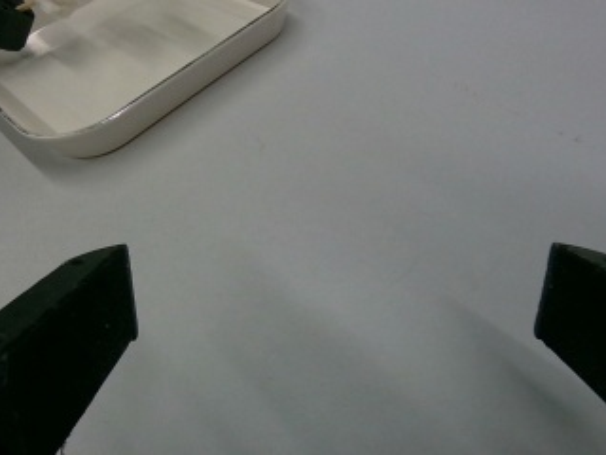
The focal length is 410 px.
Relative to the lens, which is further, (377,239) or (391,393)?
(377,239)

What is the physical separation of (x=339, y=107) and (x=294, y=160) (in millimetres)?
35

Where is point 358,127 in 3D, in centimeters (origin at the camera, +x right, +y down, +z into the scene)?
(2.2, -4.0, 16.6)

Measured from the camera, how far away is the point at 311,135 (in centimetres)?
16.7

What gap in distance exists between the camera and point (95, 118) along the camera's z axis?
186 millimetres

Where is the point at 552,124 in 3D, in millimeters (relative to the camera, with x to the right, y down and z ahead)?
(93, -39, 155)

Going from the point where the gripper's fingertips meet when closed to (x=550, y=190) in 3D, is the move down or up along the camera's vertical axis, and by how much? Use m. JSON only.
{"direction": "up", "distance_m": 0.019}

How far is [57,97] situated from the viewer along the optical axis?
20.1cm

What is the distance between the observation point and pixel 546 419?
0.323 feet

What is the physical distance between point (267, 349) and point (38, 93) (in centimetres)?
18.5

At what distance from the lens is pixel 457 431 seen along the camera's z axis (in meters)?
0.099

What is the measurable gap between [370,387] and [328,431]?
0.60 inches

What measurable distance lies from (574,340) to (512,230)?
0.181 feet

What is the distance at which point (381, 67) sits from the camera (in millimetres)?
188

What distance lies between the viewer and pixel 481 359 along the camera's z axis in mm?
108

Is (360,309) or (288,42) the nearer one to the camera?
(360,309)

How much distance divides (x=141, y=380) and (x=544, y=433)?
0.342ft

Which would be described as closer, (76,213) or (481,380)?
(481,380)

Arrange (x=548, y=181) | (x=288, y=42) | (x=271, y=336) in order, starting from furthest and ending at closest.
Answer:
(x=288, y=42) → (x=548, y=181) → (x=271, y=336)

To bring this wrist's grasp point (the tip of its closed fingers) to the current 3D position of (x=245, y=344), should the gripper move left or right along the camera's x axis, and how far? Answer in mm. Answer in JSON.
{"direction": "left", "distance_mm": 24}

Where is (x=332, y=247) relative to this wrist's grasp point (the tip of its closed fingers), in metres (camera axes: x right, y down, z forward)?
(0.002, 0.000, 0.022)

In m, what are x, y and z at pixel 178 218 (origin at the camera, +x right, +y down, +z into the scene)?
(-0.045, -0.003, 0.149)

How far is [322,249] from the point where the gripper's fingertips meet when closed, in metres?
0.022

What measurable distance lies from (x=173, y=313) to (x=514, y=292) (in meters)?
0.101

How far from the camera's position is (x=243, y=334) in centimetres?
12.0

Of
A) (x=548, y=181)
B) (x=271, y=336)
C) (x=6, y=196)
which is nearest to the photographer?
(x=271, y=336)

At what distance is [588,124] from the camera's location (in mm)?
153
